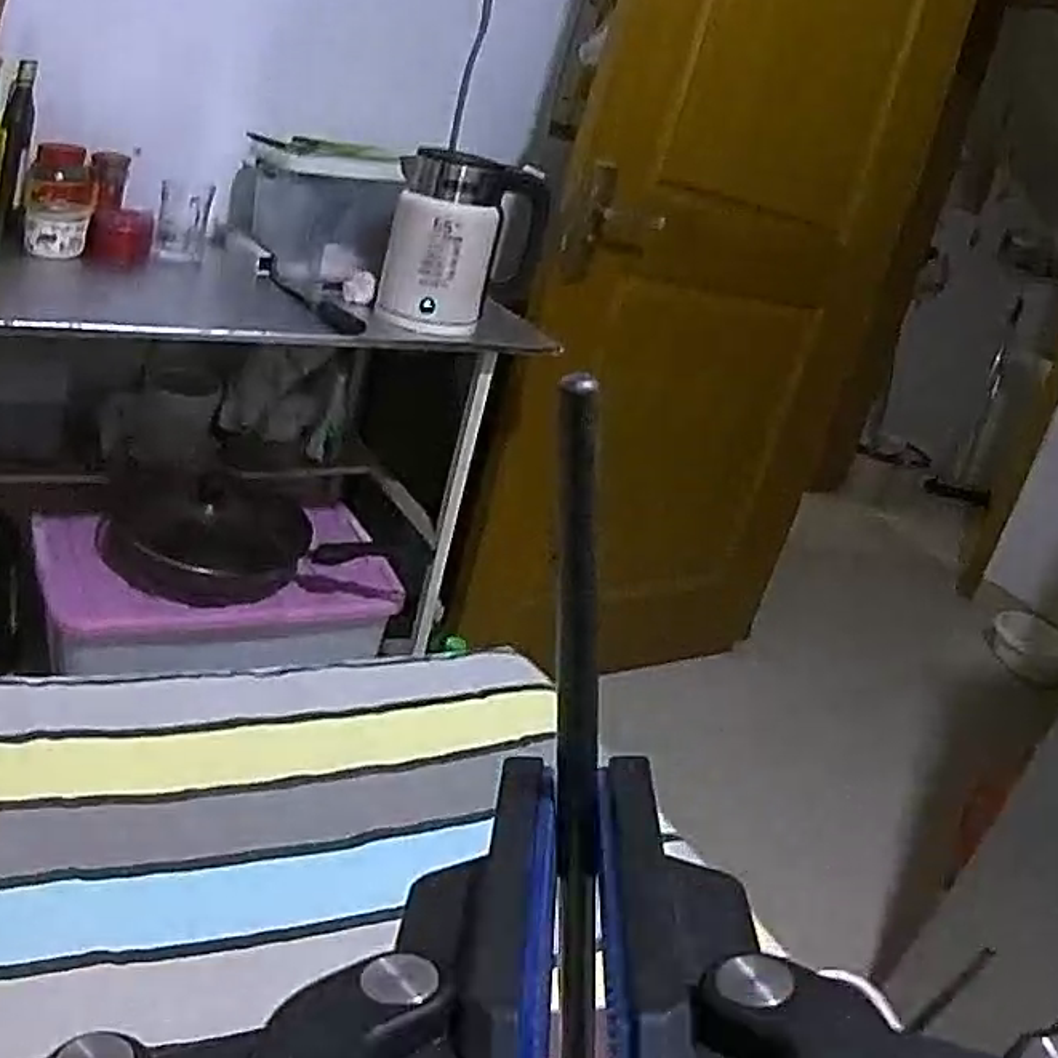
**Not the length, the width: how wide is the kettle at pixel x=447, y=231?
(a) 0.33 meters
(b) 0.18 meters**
b

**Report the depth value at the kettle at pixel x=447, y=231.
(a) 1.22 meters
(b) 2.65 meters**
a

